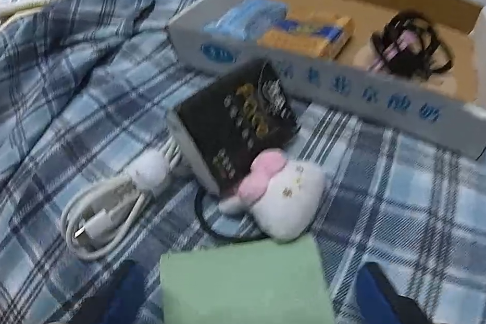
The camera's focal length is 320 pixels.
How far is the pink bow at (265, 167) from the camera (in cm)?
15.5
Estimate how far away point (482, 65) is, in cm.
19.9
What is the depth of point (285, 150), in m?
0.180
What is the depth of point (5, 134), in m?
0.242
